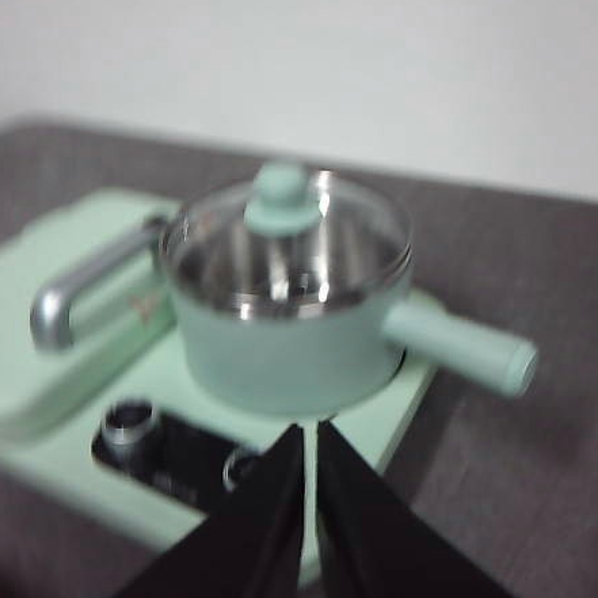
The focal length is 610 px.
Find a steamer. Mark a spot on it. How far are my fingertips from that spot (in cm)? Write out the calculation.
Where the fingertips would meet: at (312, 442), depth ≈ 12.3 cm
Steamer: at (290, 341), depth ≈ 33.5 cm
Forward = object depth - fingertip depth = 33.5 - 12.3 = 21.2 cm
Right of the fingertips ≈ -1.0 cm
Down from the fingertips ≈ -0.5 cm
Straight-line distance = sqrt(forward^2 + right^2 + down^2) = sqrt(21.2^2 + (-1.0)^2 + (-0.5)^2) = 21.2 cm
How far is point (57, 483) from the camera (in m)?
0.348
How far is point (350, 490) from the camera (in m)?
0.091
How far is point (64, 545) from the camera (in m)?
0.372
